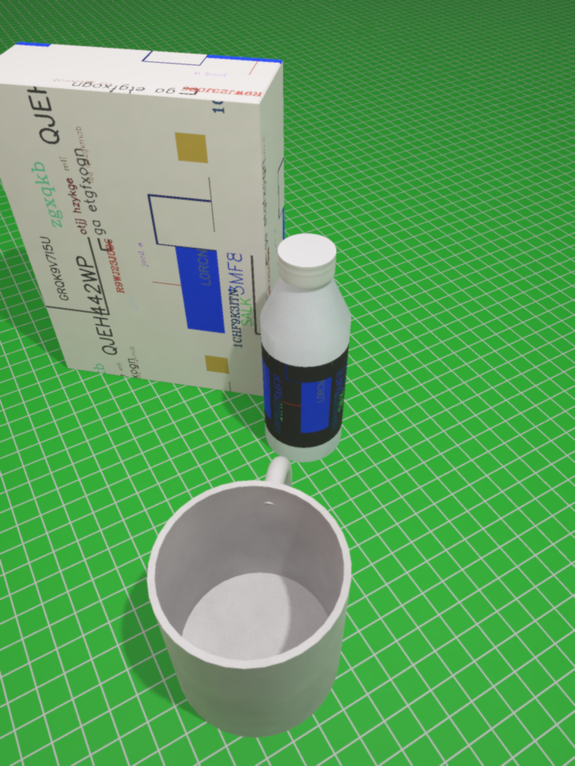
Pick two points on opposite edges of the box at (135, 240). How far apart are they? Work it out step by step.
Actual span ≈ 21.5 cm
Edges: (126, 375), (148, 51)
Span in the image = √((148 − 126)² + (375 − 51)²) = 325 px
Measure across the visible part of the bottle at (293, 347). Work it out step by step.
Actual span ≈ 4.9 cm
Edges: (261, 347), (348, 347)
Span in the image = 348 − 261 = 87 px
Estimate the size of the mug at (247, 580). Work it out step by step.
Actual span ≈ 11.9 cm
Edges: (204, 491), (312, 714)
Span in the image = √((312 − 204)² + (714 − 491)²) = 248 px
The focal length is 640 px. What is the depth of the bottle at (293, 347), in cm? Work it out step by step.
Distance = focal length × actual span / span in the image = 640 × 4.9 / 87 = 36.0 cm
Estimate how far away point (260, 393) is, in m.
0.453
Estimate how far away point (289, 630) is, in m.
0.334
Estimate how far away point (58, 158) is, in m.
0.348
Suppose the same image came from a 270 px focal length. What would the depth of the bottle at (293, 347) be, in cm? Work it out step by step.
Distance = focal length × actual span / span in the image = 270 × 4.9 / 87 = 15.2 cm
